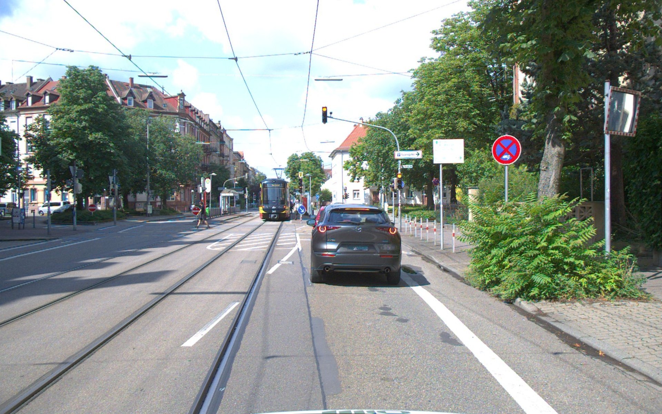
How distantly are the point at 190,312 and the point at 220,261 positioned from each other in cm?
708

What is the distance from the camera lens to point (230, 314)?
769 centimetres

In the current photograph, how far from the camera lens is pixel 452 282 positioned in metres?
11.4

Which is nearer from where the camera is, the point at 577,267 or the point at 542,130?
the point at 577,267

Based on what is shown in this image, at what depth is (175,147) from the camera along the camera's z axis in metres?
74.9

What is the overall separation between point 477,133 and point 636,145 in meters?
25.4

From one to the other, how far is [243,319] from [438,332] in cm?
250

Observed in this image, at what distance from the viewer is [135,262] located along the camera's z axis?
48.5ft

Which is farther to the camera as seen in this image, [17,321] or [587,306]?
[587,306]

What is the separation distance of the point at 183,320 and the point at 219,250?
11096mm

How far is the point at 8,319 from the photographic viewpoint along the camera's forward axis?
298 inches

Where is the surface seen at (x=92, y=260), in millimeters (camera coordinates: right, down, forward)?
(-6811, 1505, 15566)

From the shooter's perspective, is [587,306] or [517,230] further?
[517,230]

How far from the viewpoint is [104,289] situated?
10060mm

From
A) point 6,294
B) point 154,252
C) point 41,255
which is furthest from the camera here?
point 41,255

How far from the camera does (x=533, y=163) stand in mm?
18011

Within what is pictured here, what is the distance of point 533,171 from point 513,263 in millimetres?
9317

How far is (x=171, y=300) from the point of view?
29.0 ft

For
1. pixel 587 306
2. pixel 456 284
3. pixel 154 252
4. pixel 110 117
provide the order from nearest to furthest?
1. pixel 587 306
2. pixel 456 284
3. pixel 154 252
4. pixel 110 117

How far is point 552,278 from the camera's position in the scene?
8.81 metres

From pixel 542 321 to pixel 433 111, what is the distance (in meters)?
30.4

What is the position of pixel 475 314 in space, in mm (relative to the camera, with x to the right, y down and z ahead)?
(2029, 1545, 8122)

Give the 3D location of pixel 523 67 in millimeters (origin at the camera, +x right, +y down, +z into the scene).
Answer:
(3444, -2381, 10233)
